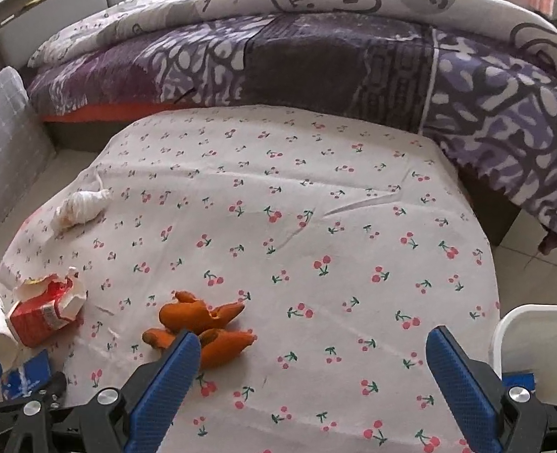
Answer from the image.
- What's the spatial distance between the purple quilt at x=320, y=52 and the spot at x=497, y=323? No need to be exact.
- Around 377 millimeters
- Find the depth of the orange peel at x=201, y=324. No need to be exact.
- Around 197 millimeters
- Estimate how far from the lens the purple quilt at x=320, y=52 is. No need to be exact.
- Around 364 millimeters
- does the camera sit more than 560 millimeters from the spot at x=257, y=150
(Y/N)
- N
- How far is the orange peel at x=201, y=324 to the spot at x=257, y=150? No need to be exact.
- Around 202 millimeters
- Measured from the camera, is the spot at x=447, y=112 farther than the spot at x=289, y=436? (Y/N)
- Y
- Which is at less depth: the spot at x=291, y=24 or the spot at x=497, y=323?
- The spot at x=497, y=323
- Using depth, how far is the spot at x=186, y=128 from the spot at x=447, y=112? No need to be exact.
- Around 345 millimeters
